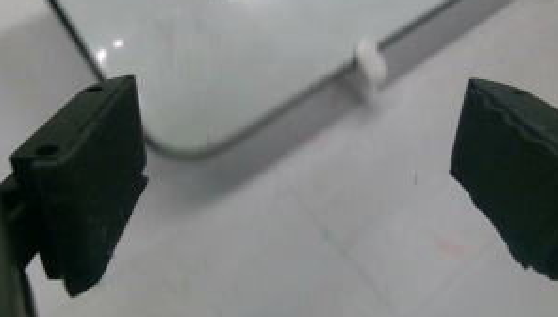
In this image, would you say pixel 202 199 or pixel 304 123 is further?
pixel 304 123

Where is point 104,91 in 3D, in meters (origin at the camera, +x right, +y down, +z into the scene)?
(-0.040, -0.015, 0.092)

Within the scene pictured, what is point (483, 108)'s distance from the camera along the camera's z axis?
0.294 ft

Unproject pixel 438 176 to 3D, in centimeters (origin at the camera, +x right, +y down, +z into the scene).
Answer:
(8.0, 0.9, 20.8)

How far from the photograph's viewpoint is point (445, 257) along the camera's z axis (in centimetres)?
18.8

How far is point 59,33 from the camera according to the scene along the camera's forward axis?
0.27 metres

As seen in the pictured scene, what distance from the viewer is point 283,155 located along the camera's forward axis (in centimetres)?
21.7

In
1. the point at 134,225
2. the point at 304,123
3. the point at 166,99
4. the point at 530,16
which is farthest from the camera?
the point at 530,16

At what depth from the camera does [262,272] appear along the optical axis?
18.7cm

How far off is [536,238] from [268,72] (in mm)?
137

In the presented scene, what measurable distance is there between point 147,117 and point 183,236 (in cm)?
6.0

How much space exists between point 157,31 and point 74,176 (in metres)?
0.12

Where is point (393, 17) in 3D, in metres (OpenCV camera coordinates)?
(0.060, -0.074, 0.214)

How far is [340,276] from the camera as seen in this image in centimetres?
18.5

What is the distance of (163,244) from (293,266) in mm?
62

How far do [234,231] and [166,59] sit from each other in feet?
0.28

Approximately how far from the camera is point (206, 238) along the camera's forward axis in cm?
19.6

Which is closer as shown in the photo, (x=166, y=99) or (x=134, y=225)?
(x=166, y=99)

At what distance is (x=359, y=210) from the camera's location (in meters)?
0.20

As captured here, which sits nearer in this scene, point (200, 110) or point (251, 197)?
point (200, 110)

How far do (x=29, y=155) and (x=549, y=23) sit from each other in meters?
0.30

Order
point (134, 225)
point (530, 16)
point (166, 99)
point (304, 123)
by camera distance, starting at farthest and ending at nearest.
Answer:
point (530, 16) > point (304, 123) > point (134, 225) > point (166, 99)

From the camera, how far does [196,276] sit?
187mm
